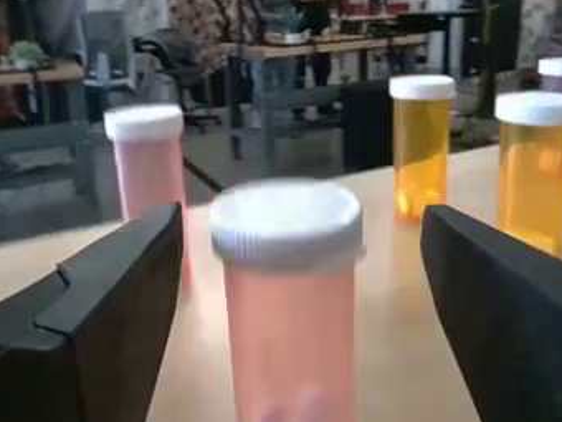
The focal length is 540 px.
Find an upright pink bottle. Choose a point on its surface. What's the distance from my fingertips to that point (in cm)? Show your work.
Where the fingertips would meet: pixel (314, 230), depth ≈ 11.0 cm
Upright pink bottle: pixel (286, 290), depth ≈ 9.0 cm
Forward = object depth − fingertip depth = 9.0 − 11.0 = -2.0 cm
Right of the fingertips ≈ -0.6 cm
Down from the fingertips ≈ 0.7 cm
Straight-line distance = √(forward² + right² + down²) = √((-2.0)² + (-0.6)² + 0.7²) = 2.2 cm
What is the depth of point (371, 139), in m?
3.240
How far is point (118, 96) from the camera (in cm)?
379.1
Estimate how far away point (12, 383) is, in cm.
4.4
